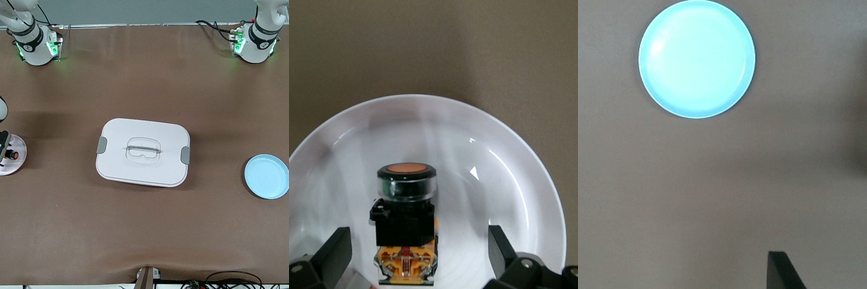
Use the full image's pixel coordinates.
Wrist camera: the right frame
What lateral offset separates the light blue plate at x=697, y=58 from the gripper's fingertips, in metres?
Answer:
right 0.028 metres
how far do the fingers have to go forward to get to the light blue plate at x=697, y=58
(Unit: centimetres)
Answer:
about 41.7 centimetres
